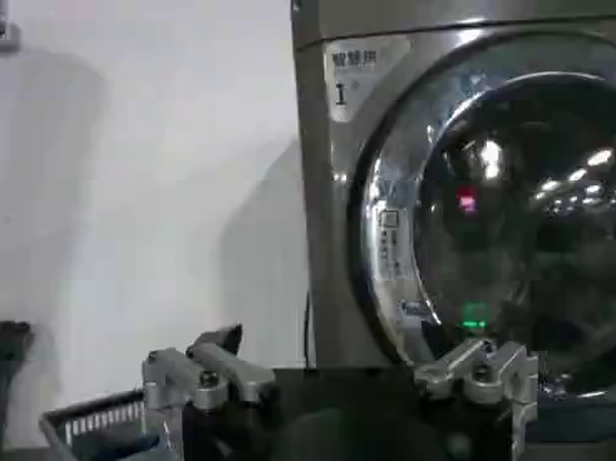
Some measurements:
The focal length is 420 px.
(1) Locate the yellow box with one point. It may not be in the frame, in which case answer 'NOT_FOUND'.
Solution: NOT_FOUND
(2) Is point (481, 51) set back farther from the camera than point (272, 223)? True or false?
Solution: false
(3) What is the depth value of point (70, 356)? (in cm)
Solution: 120.2
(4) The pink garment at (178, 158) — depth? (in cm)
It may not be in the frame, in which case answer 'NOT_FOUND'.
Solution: NOT_FOUND
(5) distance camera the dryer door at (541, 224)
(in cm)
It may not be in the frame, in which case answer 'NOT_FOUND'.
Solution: 61.2
